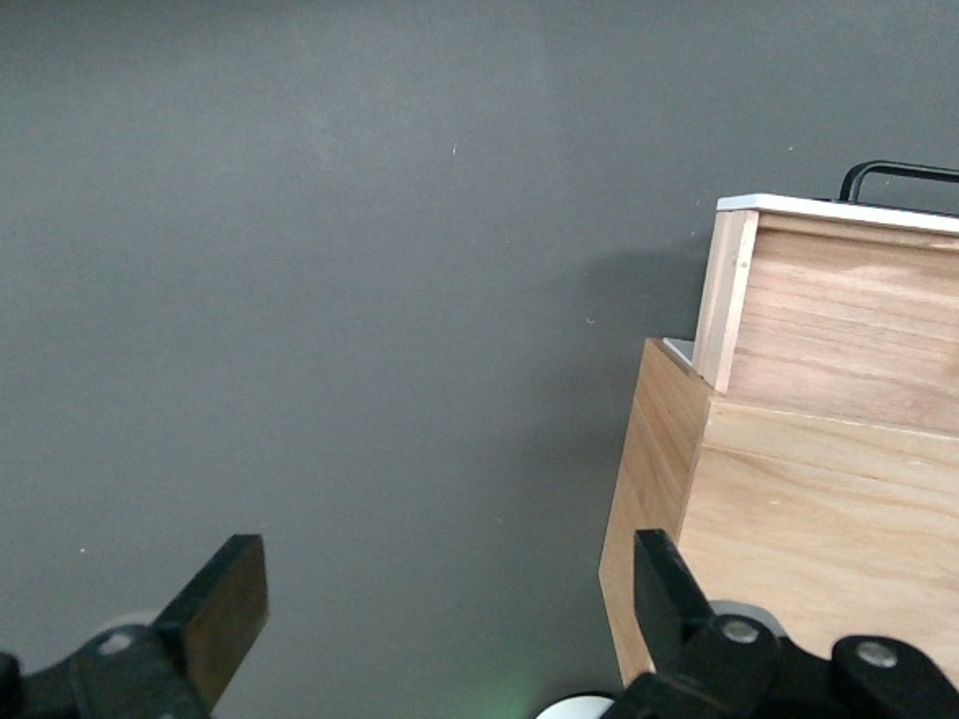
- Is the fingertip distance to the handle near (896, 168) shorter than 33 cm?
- no
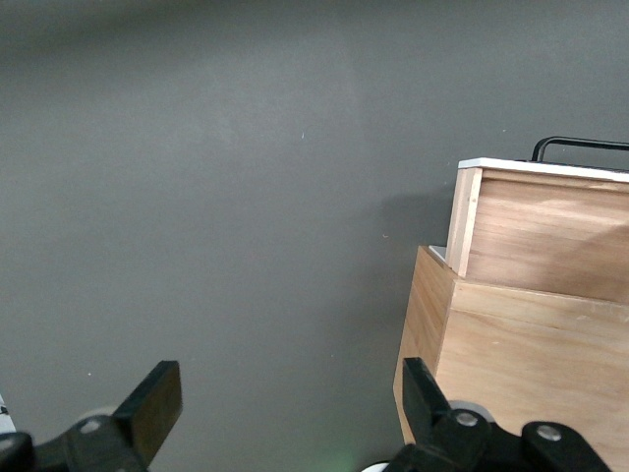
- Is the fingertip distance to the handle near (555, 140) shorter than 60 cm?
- yes
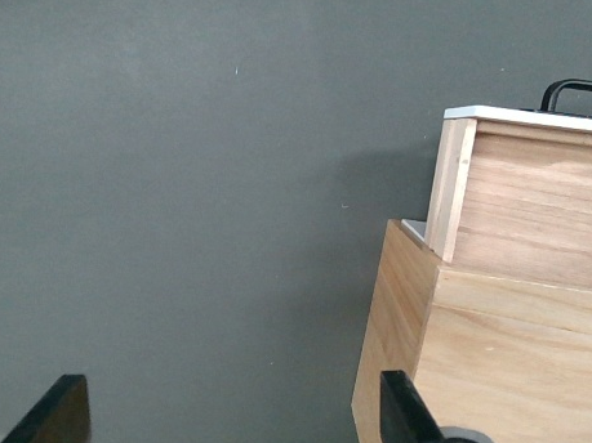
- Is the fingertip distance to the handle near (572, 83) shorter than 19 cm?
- no
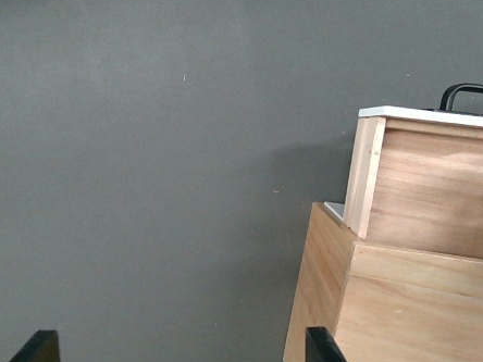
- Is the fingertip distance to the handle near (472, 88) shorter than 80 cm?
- yes
